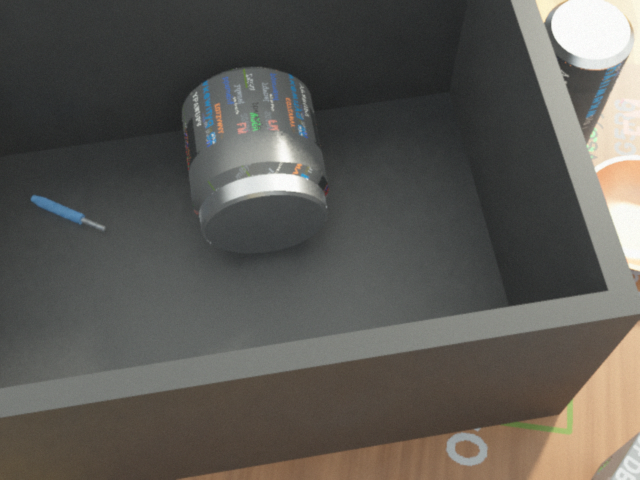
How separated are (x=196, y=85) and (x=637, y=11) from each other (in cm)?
35.2

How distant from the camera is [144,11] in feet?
1.770

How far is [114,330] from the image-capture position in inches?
23.12

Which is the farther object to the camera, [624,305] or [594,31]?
[594,31]

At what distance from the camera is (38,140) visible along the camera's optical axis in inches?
25.08

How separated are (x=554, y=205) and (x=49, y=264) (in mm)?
334

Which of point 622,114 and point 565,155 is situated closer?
point 565,155

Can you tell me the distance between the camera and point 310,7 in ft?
1.839

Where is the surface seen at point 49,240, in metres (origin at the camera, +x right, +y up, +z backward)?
(-0.184, 0.000, -0.616)

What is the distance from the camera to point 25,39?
1.784 ft

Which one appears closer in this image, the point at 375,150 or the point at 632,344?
the point at 632,344

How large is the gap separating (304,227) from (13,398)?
237 millimetres

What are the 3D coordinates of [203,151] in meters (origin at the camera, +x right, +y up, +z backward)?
(-0.072, 0.055, -0.560)

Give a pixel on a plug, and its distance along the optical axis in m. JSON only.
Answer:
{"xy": [65, 212], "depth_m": 0.618}

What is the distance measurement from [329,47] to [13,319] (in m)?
0.273

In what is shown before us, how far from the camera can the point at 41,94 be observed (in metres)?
0.592

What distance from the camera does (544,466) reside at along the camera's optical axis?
21.63 inches

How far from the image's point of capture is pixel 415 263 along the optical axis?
60.7cm
